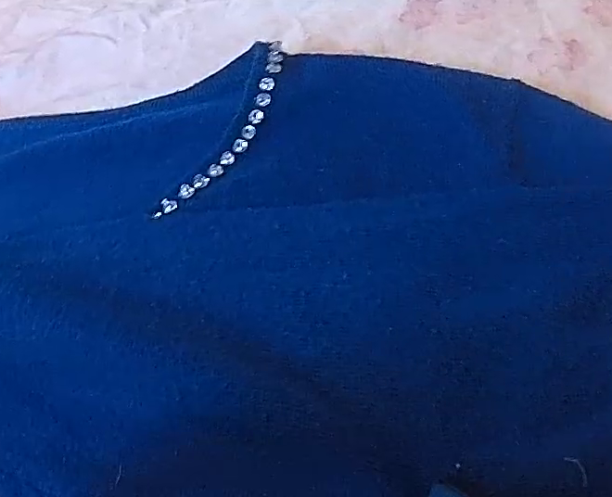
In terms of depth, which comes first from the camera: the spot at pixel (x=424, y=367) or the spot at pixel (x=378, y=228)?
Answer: spot at pixel (x=424, y=367)
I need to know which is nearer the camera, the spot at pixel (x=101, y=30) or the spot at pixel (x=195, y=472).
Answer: spot at pixel (x=195, y=472)
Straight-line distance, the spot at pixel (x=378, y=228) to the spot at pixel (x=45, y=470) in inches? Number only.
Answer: 4.3
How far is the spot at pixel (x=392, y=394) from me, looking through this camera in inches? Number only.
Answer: 6.1
